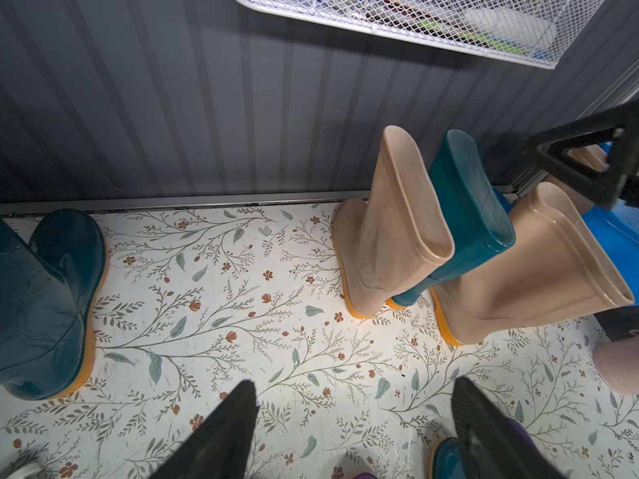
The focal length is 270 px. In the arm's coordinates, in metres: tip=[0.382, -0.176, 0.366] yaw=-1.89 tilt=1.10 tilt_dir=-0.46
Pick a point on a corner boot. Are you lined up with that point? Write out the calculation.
Corner boot: pixel (35, 303)
Spot straight below the gripper: (288, 426)
Offset right in the picture ≈ -0.260 m
Offset up in the picture ≈ 0.088 m
Picture right, in the arm's axes = (cos(yaw), sin(yaw)) = (cos(-1.89), sin(-1.89)) = (-0.314, -0.949)
Picture up, in the arm's axes = (-sin(yaw), cos(yaw)) = (0.949, -0.314)
Move = offset right * picture right + offset up * picture up = -0.260 * (-0.314, -0.949) + 0.088 * (0.949, -0.314) = (0.165, 0.219) m
Goal = tip + move = (0.382, -0.176) + (0.165, 0.219) = (0.547, 0.043) m
Length of the move = sqrt(0.165^2 + 0.219^2) = 0.274 m
Lined up (within 0.02 m)? 0.274 >= 0.02, so no
